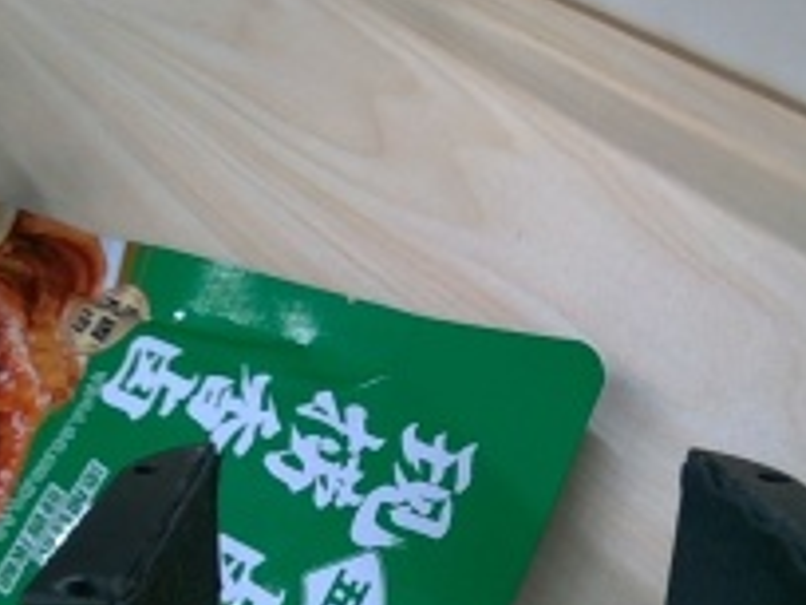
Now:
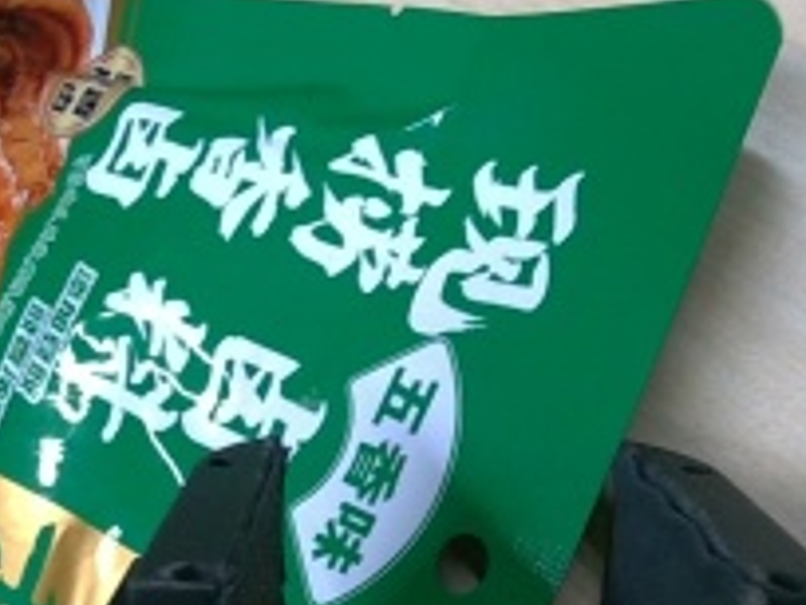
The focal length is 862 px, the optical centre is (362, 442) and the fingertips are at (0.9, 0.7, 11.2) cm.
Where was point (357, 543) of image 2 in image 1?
out of view
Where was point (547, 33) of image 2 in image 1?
[456, 337]
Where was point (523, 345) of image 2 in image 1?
[432, 563]
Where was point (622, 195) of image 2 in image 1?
[503, 464]
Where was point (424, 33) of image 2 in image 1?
[370, 320]
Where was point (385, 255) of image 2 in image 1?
[334, 481]
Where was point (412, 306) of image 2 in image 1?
[353, 524]
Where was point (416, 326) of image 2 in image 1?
[356, 539]
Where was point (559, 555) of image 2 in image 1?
out of view
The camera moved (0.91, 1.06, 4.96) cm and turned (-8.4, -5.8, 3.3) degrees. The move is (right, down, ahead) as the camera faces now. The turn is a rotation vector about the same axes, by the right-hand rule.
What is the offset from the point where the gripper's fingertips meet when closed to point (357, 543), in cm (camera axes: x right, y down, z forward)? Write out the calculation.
In image 1: out of view, so can't triangulate
Depth by eye ≈ 12.3 cm
Right of the camera = (x - centre x) × depth / focal length = (357 - 362) × 12.3 / 862 = -0.1 cm
Down from the camera = (y - centre y) × depth / focal length = (543 - 442) × 12.3 / 862 = 1.4 cm
From the fingertips = (right, down, depth) - fingertips = (-0.1, 1.4, 12.3) - (0.9, 0.7, 11.2) = (-1.0, 0.7, 1.1) cm
Between the fingers? maybe
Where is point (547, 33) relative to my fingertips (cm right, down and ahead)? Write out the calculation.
In image 1: (456, 337)
Lens distortion: small
Corrected for the turn = (456, 337) rotated by (8.4, 5.8, -3.3) degrees = (540, 194)
Disparity in y = 194 - 33 = 161 px
Pixels from centre = 194 - 442 = -248 px
Depth = (focal length × move down - pixels from centre × move ahead) / disparity = (862 × 1.06 - (-248) × 4.96) / 161 = (913.72 - (-1230.08)) / 161 = 2143.8 / 161 = 13.3 cm
Right of the camera = (x - centre x) × depth / focal length = (547 - 362) × 13.3 / 862 = 2.9 cm
Down from the camera = (y - centre y) × depth / focal length = (33 - 442) × 13.3 / 862 = -6.3 cm
From the fingertips = (right, down, depth) - fingertips = (2.9, -6.3, 13.3) - (0.9, 0.7, 11.2) = (2.0, -7.0, 2.1) cm
Between the fingers? no
